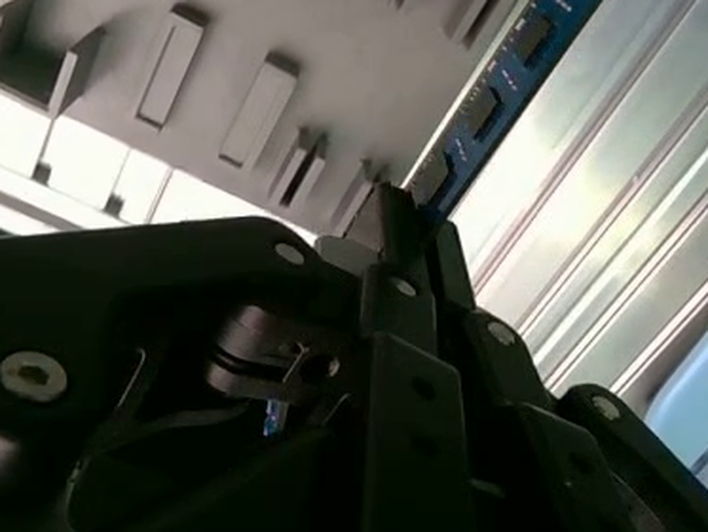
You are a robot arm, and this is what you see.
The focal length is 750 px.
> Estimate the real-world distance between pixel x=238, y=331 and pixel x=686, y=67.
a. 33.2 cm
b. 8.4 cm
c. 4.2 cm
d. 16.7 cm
a.
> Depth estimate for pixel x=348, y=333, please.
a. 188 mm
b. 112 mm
b.
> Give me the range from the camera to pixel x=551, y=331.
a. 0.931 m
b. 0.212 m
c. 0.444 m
c.
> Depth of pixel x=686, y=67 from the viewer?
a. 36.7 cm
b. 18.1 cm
a.
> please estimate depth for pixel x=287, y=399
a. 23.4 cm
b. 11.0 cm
b.
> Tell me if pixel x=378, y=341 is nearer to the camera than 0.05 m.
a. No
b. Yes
a.
